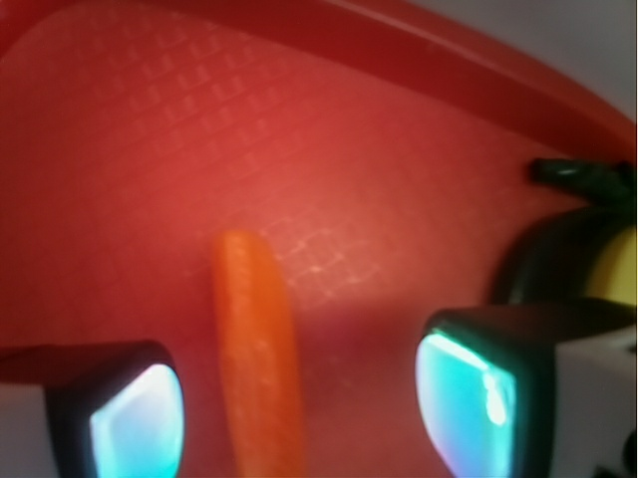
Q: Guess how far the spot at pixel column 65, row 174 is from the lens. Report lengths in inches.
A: Estimated at 4.0 inches.
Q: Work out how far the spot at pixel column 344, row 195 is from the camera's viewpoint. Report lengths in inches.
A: Depth: 4.4 inches.
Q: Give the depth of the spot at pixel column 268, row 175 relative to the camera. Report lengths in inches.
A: Around 4.3 inches.
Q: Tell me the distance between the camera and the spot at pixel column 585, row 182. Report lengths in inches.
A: Looks like 4.6 inches.
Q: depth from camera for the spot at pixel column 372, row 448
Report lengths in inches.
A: Maybe 4.2 inches.
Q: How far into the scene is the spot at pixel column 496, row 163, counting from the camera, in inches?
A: It's roughly 4.7 inches from the lens.
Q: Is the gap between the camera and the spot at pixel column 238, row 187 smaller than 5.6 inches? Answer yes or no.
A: Yes.
